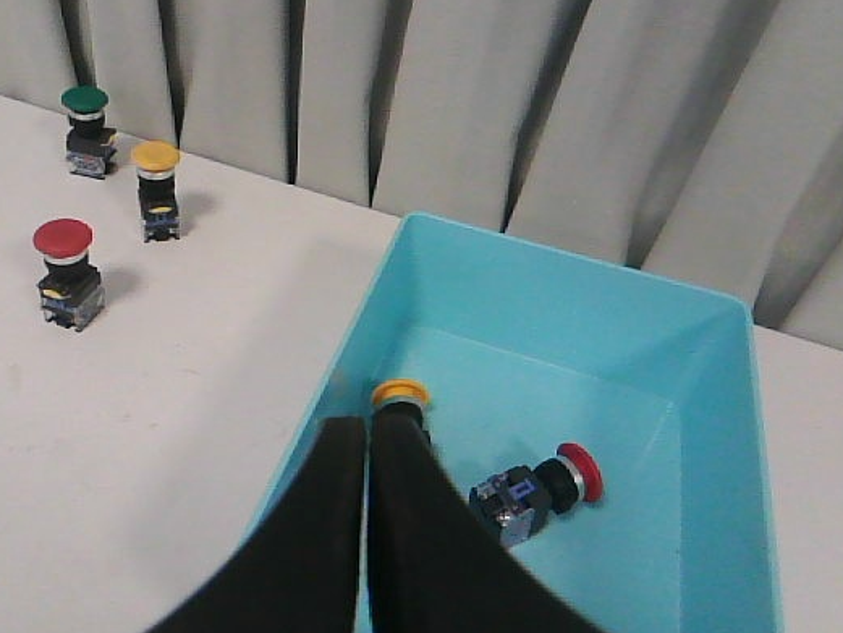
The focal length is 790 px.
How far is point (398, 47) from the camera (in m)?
0.651
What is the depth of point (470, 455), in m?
0.542
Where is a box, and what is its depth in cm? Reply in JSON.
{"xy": [693, 358], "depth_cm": 57.4}
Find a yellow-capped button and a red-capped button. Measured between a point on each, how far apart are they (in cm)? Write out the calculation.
Yellow-capped button: pixel (400, 400), depth ~ 52.0 cm
Red-capped button: pixel (546, 486), depth ~ 48.6 cm
Gap in the image plane ~ 9.9 cm
Depth gap = 52.0 - 48.6 = 3.4 cm
Total distance = sqrt(gap in the image plane**2 + depth gap**2) = sqrt(9.9**2 + 3.4**2) = 10.5 cm
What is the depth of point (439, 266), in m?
0.595
